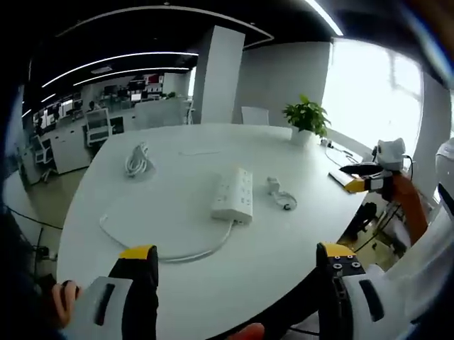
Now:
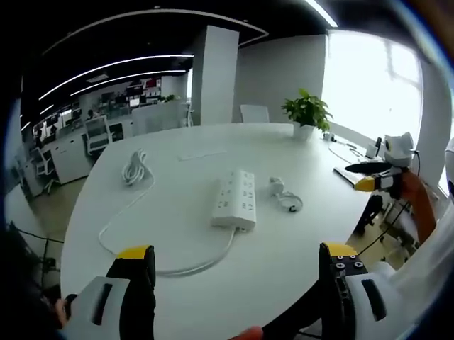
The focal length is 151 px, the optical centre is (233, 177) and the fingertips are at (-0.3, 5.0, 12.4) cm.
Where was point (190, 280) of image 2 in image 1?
[188, 268]
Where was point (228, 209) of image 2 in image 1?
[227, 203]
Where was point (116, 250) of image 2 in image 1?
[117, 237]
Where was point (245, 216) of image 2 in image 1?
[243, 210]
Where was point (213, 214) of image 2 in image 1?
[213, 206]
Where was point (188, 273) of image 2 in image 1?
[186, 259]
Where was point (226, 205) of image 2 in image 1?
[225, 199]
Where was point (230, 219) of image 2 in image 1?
[229, 212]
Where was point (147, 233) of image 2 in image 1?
[148, 222]
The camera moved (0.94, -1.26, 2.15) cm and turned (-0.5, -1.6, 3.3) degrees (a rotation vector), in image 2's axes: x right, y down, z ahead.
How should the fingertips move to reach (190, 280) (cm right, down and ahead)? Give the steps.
Match in image 1: (188, 268)
Lens distortion: too large to triangulate
Depth ~ 19.5 cm
Right of the camera ~ -7.0 cm
Down from the camera ~ 16.8 cm
From the fingertips = (right, down, depth) - fingertips = (-7.0, 16.8, 19.5) - (-0.3, 5.0, 12.4) = (-6.7, 11.8, 7.1) cm
Would the fingertips close on that exact spot? no
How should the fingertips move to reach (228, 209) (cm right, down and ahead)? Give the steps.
Match in image 1: (227, 203)
Lens distortion: small
With the camera's turn undone = (227, 203) rotated by (0.5, 1.6, -3.3) degrees = (233, 202)
Parallax in y = 202 - 209 = -7 px, too small to triangulate
Depth ~ 31.1 cm
Right of the camera = (x - centre x) * depth / focal length = (228 - 233) * 31.1 / 151 = -1.0 cm
Down from the camera = (y - centre y) * depth / focal length = (209 - 177) * 31.1 / 151 = 6.6 cm
From the fingertips = (right, down, depth) - fingertips = (-1.0, 6.6, 31.1) - (-0.3, 5.0, 12.4) = (-0.7, 1.6, 18.7) cm
Would the fingertips close on that exact spot? no
